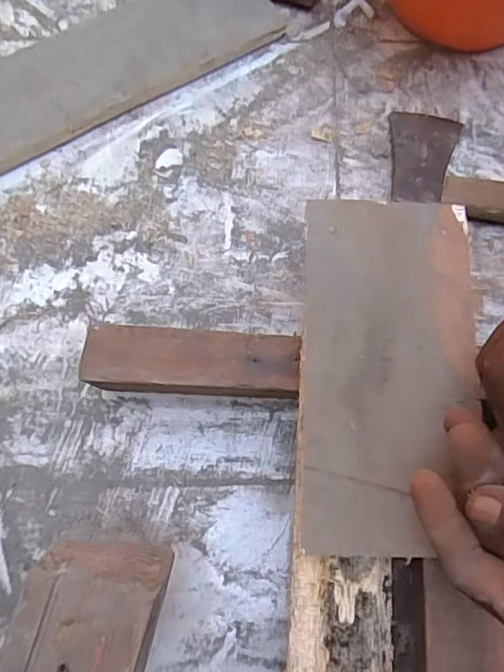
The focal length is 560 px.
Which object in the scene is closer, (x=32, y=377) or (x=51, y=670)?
(x=51, y=670)

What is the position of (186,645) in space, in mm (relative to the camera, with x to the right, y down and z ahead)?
(-42, 210, 400)

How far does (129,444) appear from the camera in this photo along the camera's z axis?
0.437 meters

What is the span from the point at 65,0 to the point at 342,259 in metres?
0.416

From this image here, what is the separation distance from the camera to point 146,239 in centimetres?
47.7

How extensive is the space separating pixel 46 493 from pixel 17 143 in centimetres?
28.7

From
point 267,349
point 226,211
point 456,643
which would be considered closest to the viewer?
point 456,643

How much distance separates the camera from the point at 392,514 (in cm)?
29.5

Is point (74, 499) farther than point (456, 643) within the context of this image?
Yes

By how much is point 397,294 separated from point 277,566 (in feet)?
0.706

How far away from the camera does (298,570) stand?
1.000 feet

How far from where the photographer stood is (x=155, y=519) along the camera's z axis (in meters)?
0.421

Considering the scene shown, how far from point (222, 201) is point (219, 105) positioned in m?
0.097

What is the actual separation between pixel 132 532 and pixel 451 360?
0.843 ft

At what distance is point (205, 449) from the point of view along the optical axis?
0.433 metres

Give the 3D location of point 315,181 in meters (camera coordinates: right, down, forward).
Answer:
(0.057, -0.136, 0.483)

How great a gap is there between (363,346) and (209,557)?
7.85 inches

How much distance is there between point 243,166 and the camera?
1.610ft

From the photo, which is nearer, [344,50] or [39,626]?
[39,626]

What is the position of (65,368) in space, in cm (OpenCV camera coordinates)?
(-14.1, 2.4, 45.4)

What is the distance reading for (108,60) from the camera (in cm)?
50.3

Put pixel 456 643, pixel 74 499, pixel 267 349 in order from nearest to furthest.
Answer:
1. pixel 456 643
2. pixel 267 349
3. pixel 74 499

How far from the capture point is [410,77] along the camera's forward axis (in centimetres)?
50.0
